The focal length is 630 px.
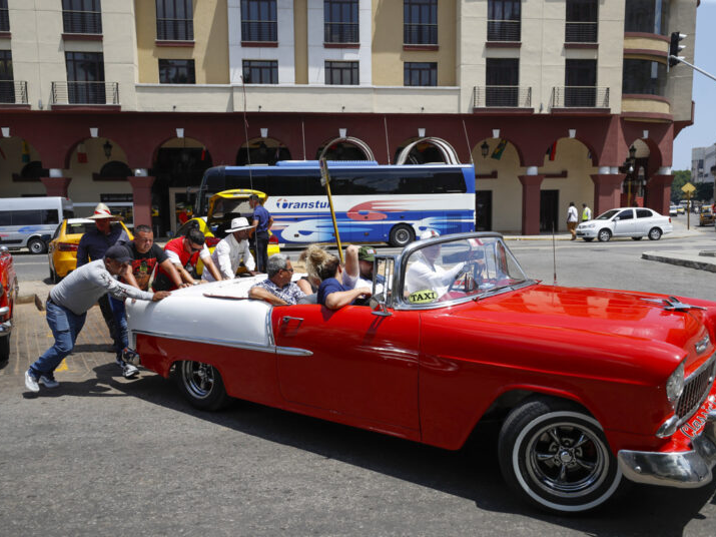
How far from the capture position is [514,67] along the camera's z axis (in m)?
28.5

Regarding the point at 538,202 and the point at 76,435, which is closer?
the point at 76,435

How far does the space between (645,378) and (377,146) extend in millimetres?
25384

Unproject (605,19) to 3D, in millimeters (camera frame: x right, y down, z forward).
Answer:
(11275, -11344, 28753)

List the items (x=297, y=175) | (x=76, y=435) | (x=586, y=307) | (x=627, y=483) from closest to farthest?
(x=627, y=483), (x=586, y=307), (x=76, y=435), (x=297, y=175)

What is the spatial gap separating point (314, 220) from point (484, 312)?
19.4m

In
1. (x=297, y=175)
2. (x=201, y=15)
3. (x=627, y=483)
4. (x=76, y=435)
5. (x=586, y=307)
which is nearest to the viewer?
(x=627, y=483)

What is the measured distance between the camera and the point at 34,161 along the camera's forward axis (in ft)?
97.4

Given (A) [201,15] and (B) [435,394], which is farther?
(A) [201,15]

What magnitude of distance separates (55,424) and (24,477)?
42.1 inches

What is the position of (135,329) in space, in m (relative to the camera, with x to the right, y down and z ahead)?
(-1.99, 0.54, 5.67)

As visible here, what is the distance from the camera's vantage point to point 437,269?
4318mm

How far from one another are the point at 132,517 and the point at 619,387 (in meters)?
2.73

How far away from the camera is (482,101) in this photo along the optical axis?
28.1 meters

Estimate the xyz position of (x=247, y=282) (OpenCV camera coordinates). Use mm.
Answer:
(-1059, 130, 6078)

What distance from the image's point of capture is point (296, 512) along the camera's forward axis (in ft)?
11.8

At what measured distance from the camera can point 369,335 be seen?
4.09m

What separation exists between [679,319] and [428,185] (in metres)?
20.1

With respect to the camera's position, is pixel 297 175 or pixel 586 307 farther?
pixel 297 175

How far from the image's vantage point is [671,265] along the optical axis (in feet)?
50.2

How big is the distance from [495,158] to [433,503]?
29.1 meters

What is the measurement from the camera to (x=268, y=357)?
4.65 metres

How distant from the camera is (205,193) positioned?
71.2ft
